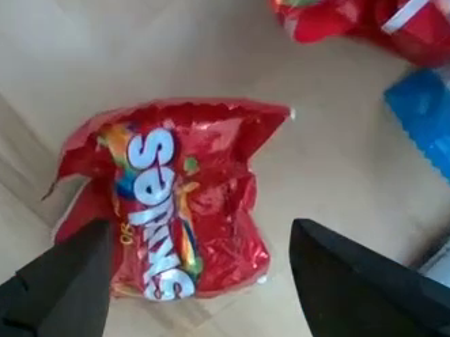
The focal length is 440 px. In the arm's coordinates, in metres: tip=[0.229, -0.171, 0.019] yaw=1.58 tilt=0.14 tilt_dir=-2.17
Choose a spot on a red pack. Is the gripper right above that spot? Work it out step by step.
Red pack: at (163, 151)
Going straight down, the gripper lands at: (215, 220)
Error right in the picture ≈ -0.013 m
Error up in the picture ≈ 0.023 m
Picture right, in the arm's axes = (cos(yaw), sin(yaw)) = (cos(1.58), sin(1.58)) = (-0.009, 1.000)
Picture up, in the arm's axes = (-sin(yaw), cos(yaw)) = (-1.000, -0.009)
Move = error right · picture right + error up · picture up = -0.013 · (-0.009, 1.000) + 0.023 · (-1.000, -0.009) = (-0.023, -0.013) m
Goal = tip + move = (0.229, -0.171) + (-0.023, -0.013) = (0.206, -0.184) m
Distance to move = √((-0.023)² + (-0.013)²) = 0.026 m
Lined up (within 0.02 m)? 0.026 ≥ 0.02, so no
